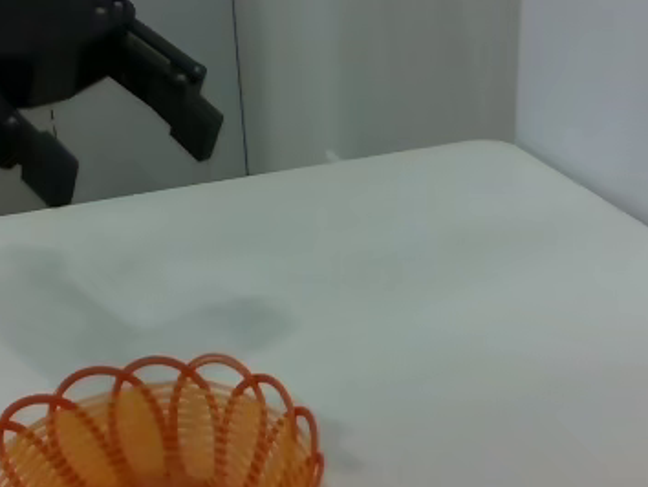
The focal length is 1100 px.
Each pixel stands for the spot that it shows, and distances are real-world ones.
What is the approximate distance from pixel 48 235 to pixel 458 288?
27.3 cm

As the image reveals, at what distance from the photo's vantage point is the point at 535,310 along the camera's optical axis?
24.55 inches

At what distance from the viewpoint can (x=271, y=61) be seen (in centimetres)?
182.6

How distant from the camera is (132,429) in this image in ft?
1.586

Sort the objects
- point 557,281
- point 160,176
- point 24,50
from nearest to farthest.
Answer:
point 24,50 < point 557,281 < point 160,176

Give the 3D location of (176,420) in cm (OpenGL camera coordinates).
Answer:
(-6.4, -7.7, -48.1)

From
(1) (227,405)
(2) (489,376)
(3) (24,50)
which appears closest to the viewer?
(3) (24,50)

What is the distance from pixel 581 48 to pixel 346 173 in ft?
0.598

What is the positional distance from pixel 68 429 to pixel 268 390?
0.370ft

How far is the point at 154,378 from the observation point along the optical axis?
0.559 meters

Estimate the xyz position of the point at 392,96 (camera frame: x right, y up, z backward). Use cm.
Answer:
(8.2, 17.7, -134.3)

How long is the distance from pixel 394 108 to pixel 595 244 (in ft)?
2.198

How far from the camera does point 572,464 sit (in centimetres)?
49.5

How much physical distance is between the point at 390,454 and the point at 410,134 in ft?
2.784

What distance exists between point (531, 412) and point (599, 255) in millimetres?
184

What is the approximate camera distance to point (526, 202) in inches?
30.04

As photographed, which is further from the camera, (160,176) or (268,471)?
(160,176)

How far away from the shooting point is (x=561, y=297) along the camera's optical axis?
0.637m

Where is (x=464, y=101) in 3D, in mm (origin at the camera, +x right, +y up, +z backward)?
(144, 147, -1162)

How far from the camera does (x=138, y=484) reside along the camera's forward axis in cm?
46.9

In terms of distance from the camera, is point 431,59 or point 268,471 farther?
point 431,59

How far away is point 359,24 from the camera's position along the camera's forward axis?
1.405 meters

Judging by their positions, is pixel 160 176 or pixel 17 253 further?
pixel 160 176
